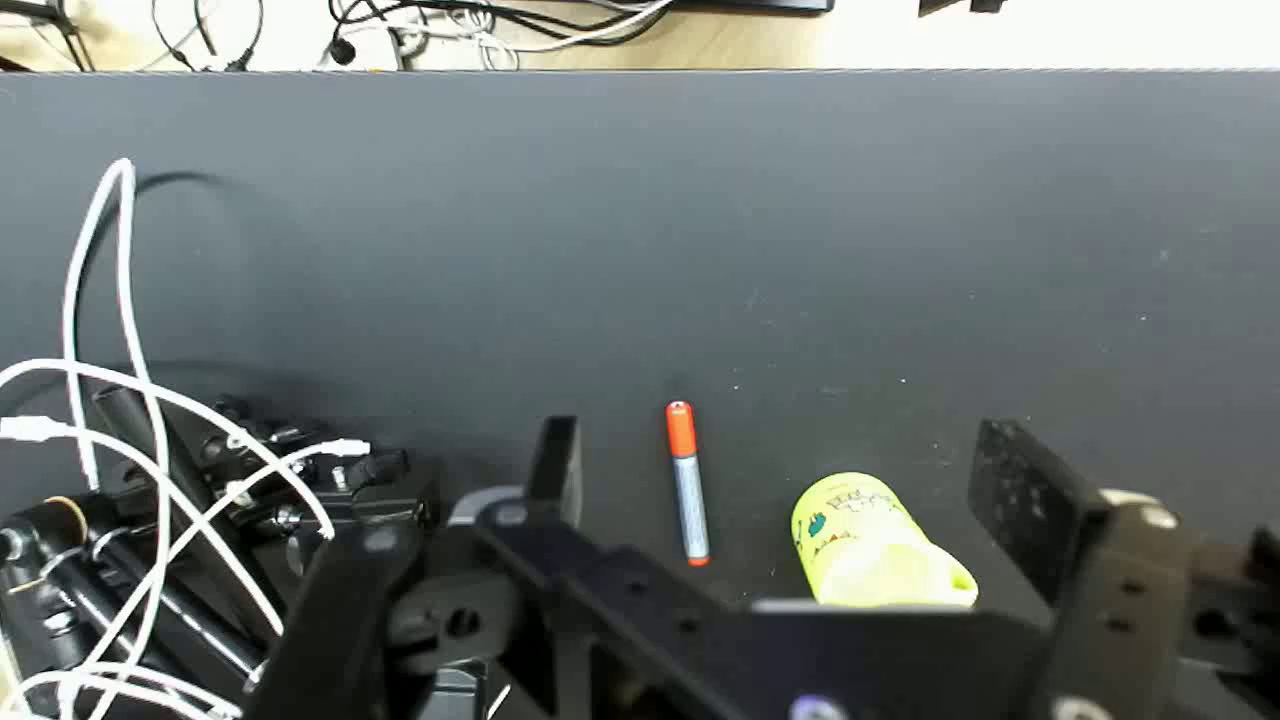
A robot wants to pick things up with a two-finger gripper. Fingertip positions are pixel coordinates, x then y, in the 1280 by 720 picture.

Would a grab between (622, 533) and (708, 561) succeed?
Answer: No

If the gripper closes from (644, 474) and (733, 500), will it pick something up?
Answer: Yes

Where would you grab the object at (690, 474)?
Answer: [[663, 485], [714, 478]]

